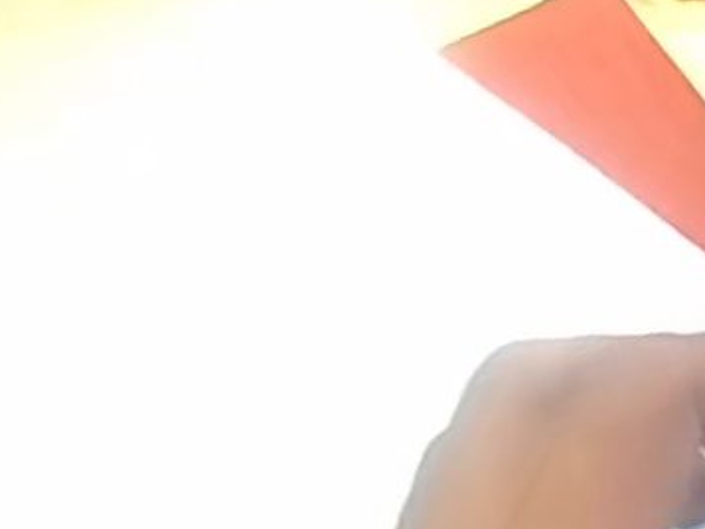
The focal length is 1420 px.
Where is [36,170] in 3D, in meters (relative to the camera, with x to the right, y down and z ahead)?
(-0.087, -0.026, 0.408)

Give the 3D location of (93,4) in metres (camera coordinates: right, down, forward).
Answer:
(-0.079, -0.080, 0.445)

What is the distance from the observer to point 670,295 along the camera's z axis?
1.123 ft

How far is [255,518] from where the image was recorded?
1.101 ft

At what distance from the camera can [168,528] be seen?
334mm

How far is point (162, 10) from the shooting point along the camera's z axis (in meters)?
0.440

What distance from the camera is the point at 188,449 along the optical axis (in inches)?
13.70

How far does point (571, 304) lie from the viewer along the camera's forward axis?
0.353 metres

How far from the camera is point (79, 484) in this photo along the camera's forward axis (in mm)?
341

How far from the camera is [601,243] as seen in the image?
358 millimetres

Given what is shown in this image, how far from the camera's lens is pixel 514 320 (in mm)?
355
